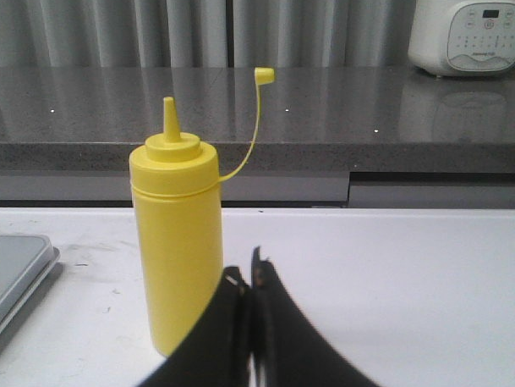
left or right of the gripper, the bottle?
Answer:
Left
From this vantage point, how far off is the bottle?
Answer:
Approx. 26.7 centimetres
